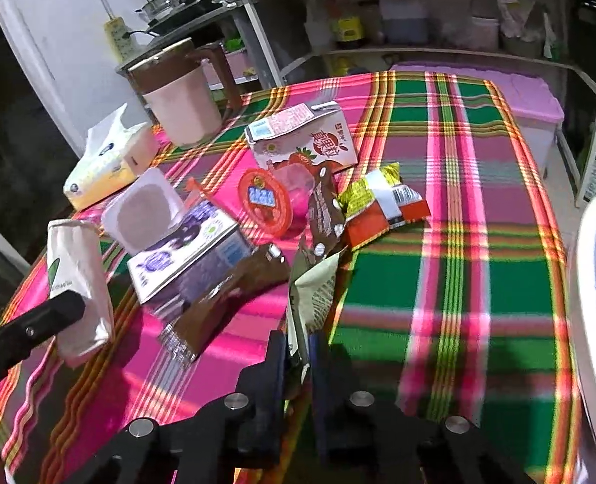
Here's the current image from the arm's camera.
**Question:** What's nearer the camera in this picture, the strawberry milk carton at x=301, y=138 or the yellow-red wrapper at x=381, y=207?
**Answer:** I'd say the yellow-red wrapper.

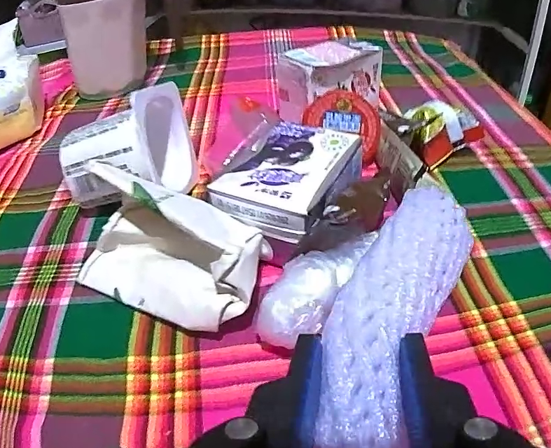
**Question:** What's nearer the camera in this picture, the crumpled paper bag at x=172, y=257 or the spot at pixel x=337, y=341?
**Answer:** I'd say the spot at pixel x=337, y=341.

